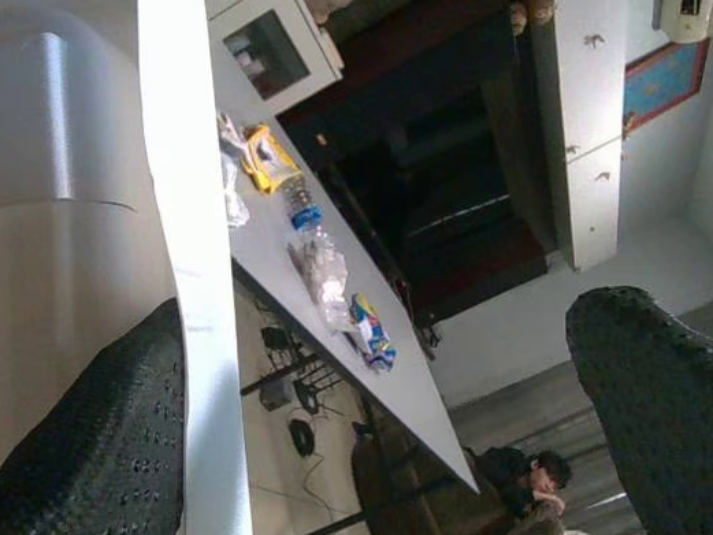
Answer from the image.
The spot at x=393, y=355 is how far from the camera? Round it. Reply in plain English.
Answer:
It's roughly 1.08 metres from the lens.
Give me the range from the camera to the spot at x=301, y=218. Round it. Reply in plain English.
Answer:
The spot at x=301, y=218 sits about 0.90 metres away.
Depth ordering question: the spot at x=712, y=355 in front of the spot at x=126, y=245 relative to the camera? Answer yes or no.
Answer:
yes
